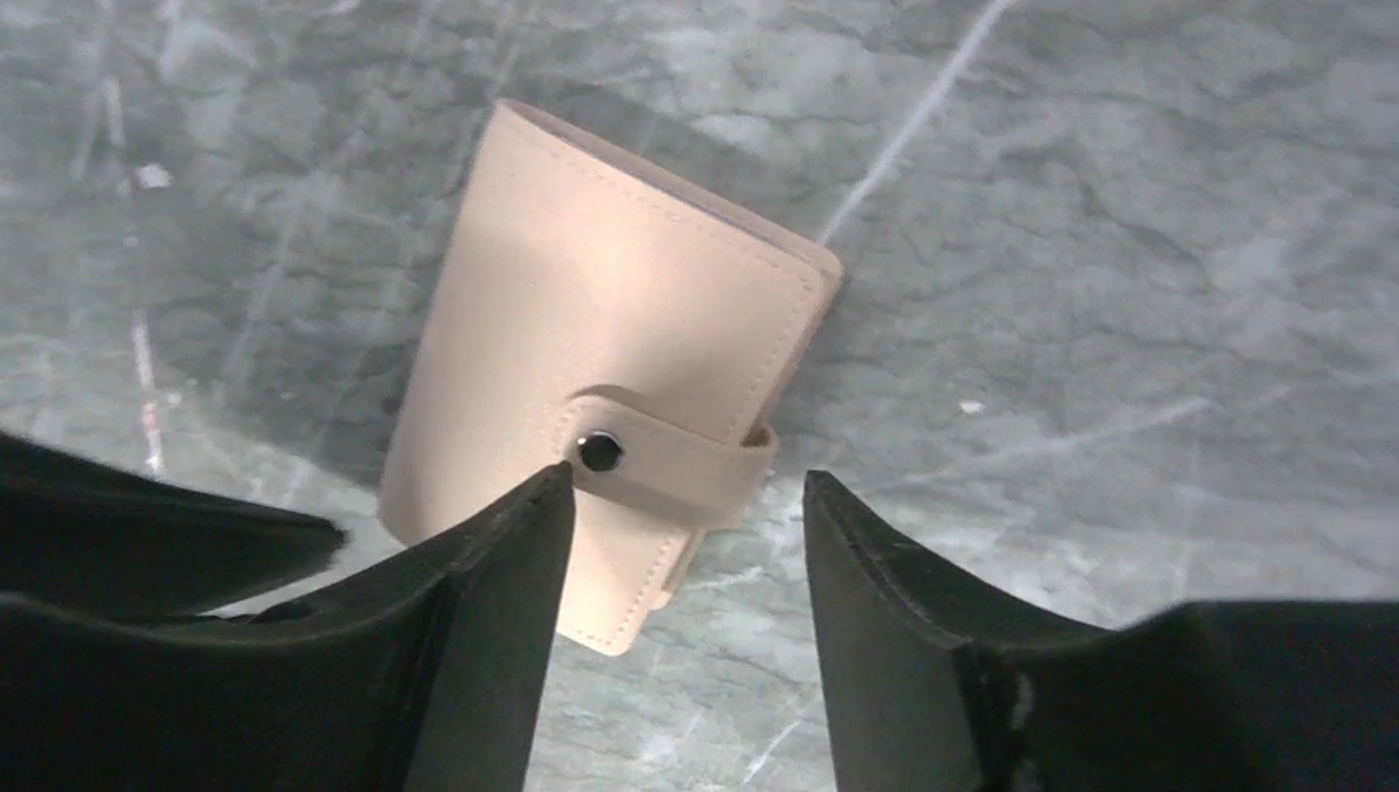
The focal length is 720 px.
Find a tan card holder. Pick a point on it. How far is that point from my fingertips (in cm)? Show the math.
Where the fingertips would meet: at (684, 483), depth: about 14.9 cm
Tan card holder: at (634, 301), depth: about 14.6 cm
Forward = object depth - fingertip depth = 14.6 - 14.9 = -0.3 cm
Right of the fingertips: about -1.0 cm
Down from the fingertips: about -3.7 cm
Total distance = sqrt(forward^2 + right^2 + down^2) = sqrt((-0.3)^2 + (-1.0)^2 + (-3.7)^2) = 3.8 cm
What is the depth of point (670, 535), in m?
0.158
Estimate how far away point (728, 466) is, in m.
0.150
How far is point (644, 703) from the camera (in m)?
0.207
